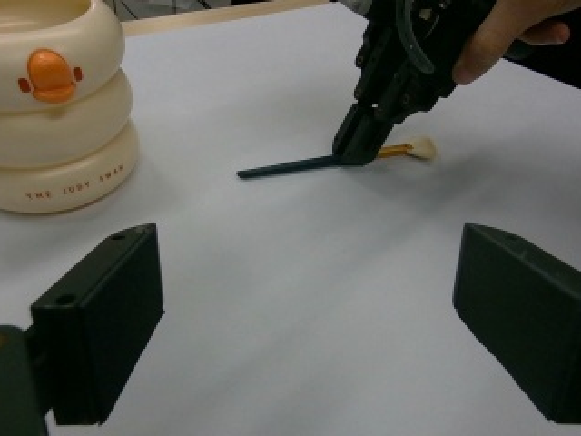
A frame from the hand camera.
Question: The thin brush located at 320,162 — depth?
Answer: 28.9 centimeters

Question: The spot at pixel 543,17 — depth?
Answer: 21.4 centimeters

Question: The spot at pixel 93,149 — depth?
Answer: 21.0 centimeters

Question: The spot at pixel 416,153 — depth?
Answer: 31.8 centimeters

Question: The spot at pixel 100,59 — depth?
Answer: 18.7 centimeters

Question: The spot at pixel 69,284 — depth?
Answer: 7.0 centimeters

